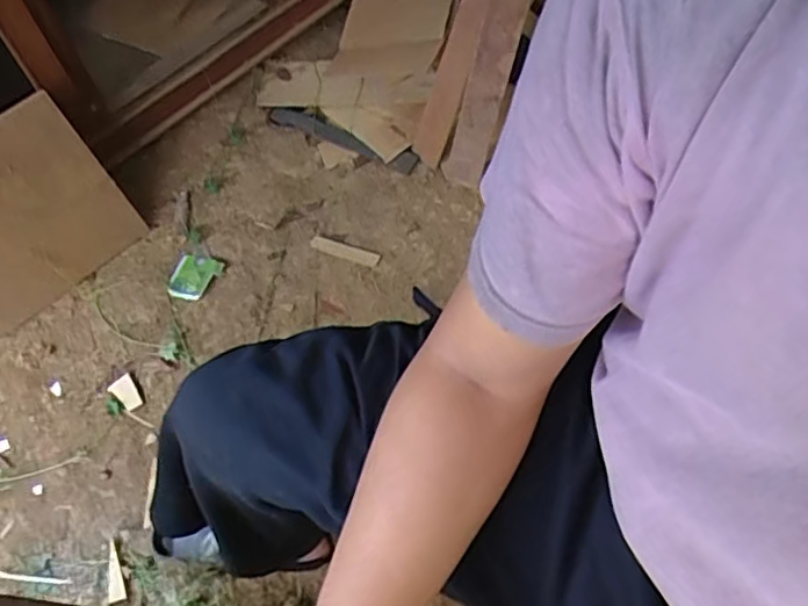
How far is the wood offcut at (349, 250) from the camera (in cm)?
125.9
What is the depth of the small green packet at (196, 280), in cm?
123.5
